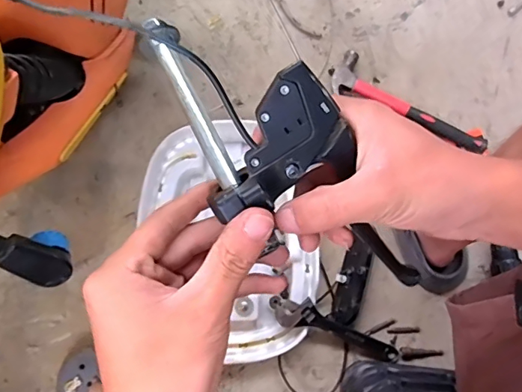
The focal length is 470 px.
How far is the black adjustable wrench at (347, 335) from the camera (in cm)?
68.7
